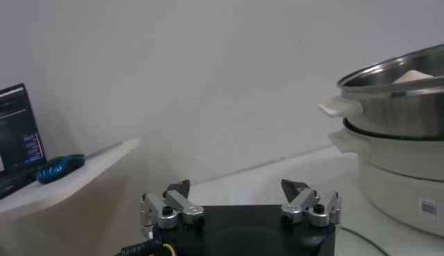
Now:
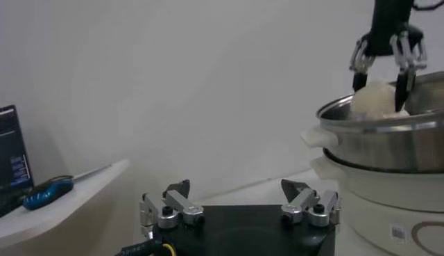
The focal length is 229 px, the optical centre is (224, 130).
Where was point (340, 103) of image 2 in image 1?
[361, 73]
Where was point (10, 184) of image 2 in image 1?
[23, 162]
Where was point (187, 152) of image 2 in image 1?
[198, 130]
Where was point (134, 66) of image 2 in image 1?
[142, 41]
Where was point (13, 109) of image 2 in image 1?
[22, 88]
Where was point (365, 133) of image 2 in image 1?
[393, 98]
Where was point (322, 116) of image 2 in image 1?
[344, 84]
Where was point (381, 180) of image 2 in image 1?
[411, 150]
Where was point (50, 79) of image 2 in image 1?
[57, 57]
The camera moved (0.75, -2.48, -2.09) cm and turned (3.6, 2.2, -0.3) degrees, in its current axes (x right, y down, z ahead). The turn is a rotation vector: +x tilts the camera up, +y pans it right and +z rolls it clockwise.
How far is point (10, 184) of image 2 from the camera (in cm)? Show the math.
In image 1: (23, 162)
Lens distortion: small
With the camera's turn undone = (23, 162) rotated by (-3.6, -2.2, 0.3) degrees = (4, 177)
Shift in y = 177 - 184 = -7 px, too small to triangulate
Depth ≈ 62.8 cm
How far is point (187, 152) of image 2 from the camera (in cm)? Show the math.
In image 1: (198, 130)
Lens distortion: small
With the camera's turn undone = (198, 130) rotated by (-3.6, -2.2, 0.3) degrees = (189, 144)
Shift in y = 144 - 152 = -8 px, too small to triangulate
Depth ≈ 72.0 cm
